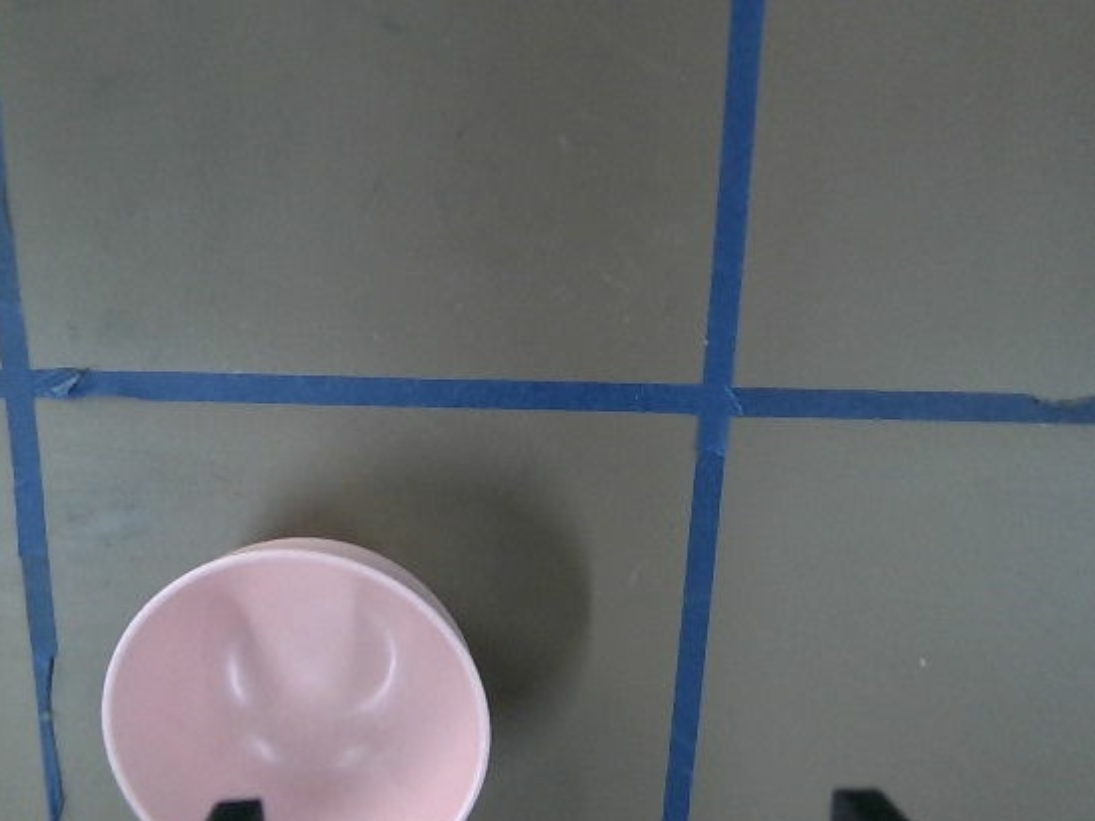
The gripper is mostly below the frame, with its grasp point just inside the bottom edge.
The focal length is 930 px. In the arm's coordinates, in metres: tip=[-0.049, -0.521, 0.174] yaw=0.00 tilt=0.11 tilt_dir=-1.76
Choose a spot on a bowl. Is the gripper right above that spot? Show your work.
Bowl: pixel (298, 678)
Going straight down, the gripper lands at: (521, 549)
Offset right in the picture ≈ -0.081 m
Offset up in the picture ≈ -0.048 m
Picture right, in the arm's axes = (cos(yaw), sin(yaw)) = (cos(0.00), sin(0.00)) = (1.000, 0.000)
Picture up, in the arm's axes = (-sin(yaw), cos(yaw)) = (0.000, 1.000)
Move = offset right × picture right + offset up × picture up = -0.081 × (1.000, 0.000) + (-0.048) × (0.000, 1.000) = (-0.081, -0.048) m
Goal = tip + move = (-0.049, -0.521) + (-0.081, -0.048) = (-0.130, -0.569) m
Distance to move = √((-0.081)² + (-0.048)²) = 0.094 m
Lined up (within 0.02 m)? 0.094 ≥ 0.02, so no
